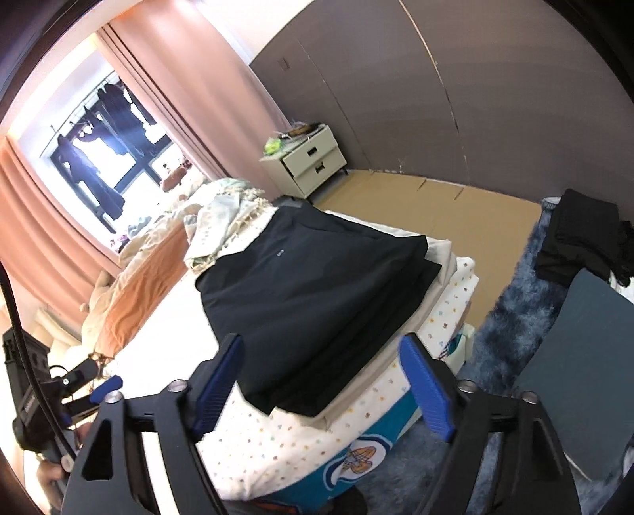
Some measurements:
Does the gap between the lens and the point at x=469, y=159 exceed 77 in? nope
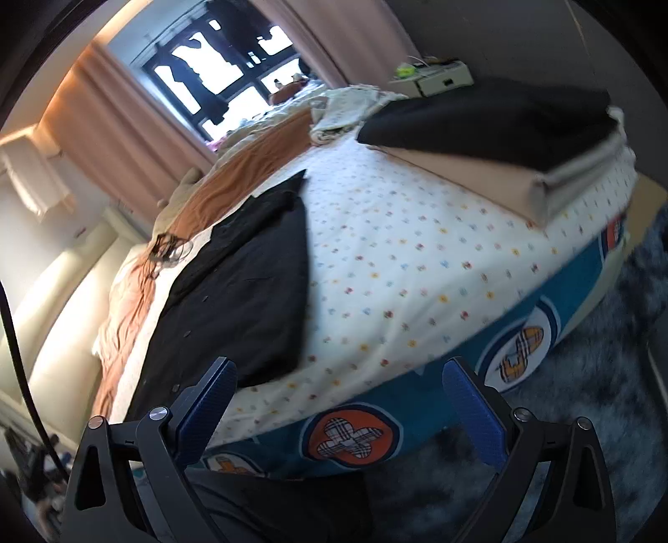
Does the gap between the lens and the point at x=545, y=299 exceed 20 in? nope
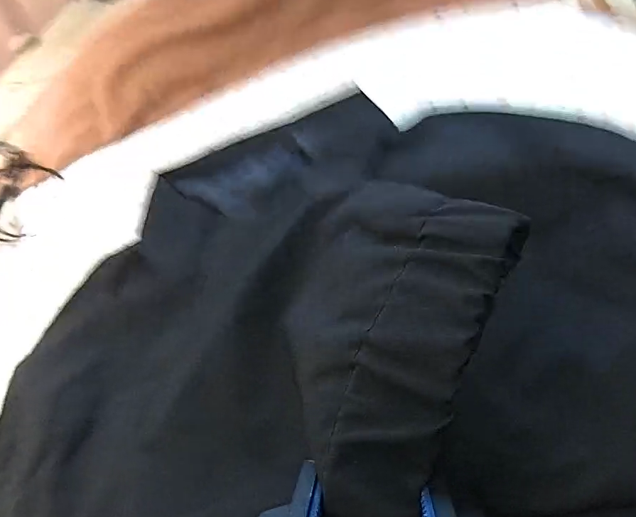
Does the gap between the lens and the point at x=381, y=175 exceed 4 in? yep
